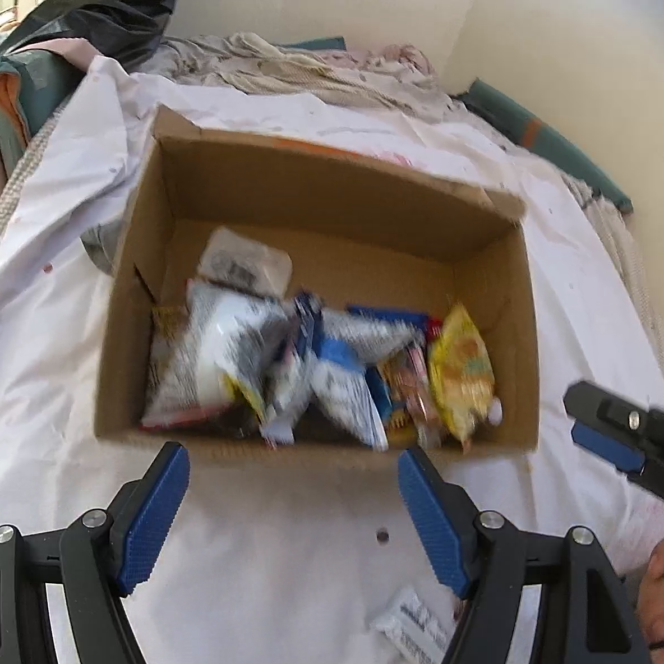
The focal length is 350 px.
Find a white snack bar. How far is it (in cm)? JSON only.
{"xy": [413, 628], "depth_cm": 17.3}
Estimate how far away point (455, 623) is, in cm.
18.8
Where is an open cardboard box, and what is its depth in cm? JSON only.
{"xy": [497, 356], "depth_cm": 25.0}
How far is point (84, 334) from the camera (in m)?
0.255
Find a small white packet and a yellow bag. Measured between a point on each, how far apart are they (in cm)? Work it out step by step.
Small white packet: at (245, 261), depth ≈ 26.6 cm
Yellow bag: at (461, 370), depth ≈ 22.8 cm
Offset in the image plane ≈ 18.0 cm
Depth offset = 26.6 − 22.8 = 3.8 cm
Total distance = √(offset in the image plane² + depth offset²) = √(18.0² + 3.8²) = 18.4 cm
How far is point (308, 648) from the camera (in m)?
0.171
